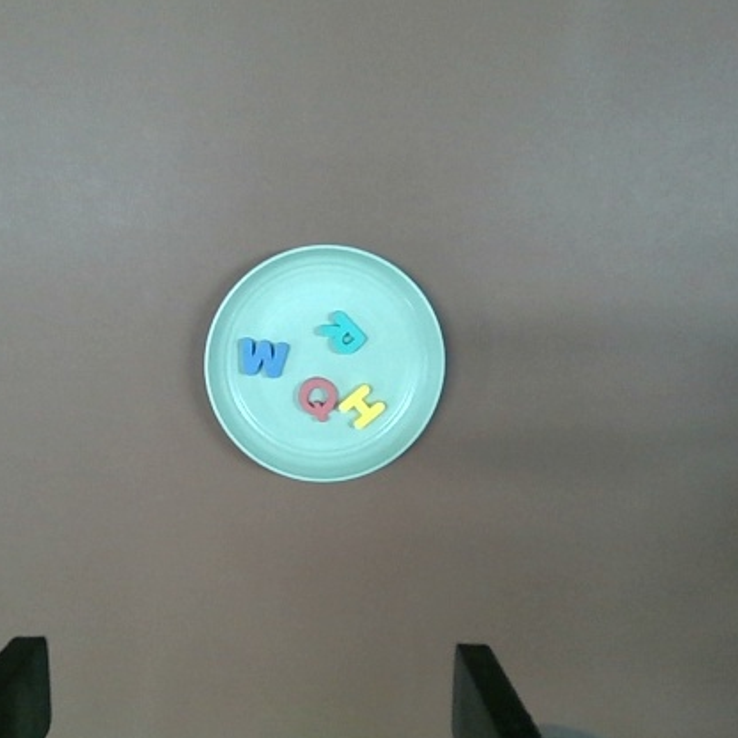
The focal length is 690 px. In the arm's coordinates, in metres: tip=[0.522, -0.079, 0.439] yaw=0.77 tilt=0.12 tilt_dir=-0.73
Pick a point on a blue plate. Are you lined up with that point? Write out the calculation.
Blue plate: at (323, 352)
Going straight down, the gripper lands at: (279, 383)
Error right in the picture ≈ 0.038 m
Error up in the picture ≈ 0.026 m
Picture right, in the arm's axes = (cos(yaw), sin(yaw)) = (cos(0.77), sin(0.77)) = (0.718, 0.696)
Picture up, in the arm's axes = (-sin(yaw), cos(yaw)) = (-0.696, 0.718)
Move = error right × picture right + error up × picture up = 0.038 × (0.718, 0.696) + 0.026 × (-0.696, 0.718) = (0.009, 0.045) m
Goal = tip + move = (0.522, -0.079) + (0.009, 0.045) = (0.531, -0.034) m
Length of the move = √(0.009² + 0.045²) = 0.046 m
Lined up (within 0.02 m)? 0.046 ≥ 0.02, so no
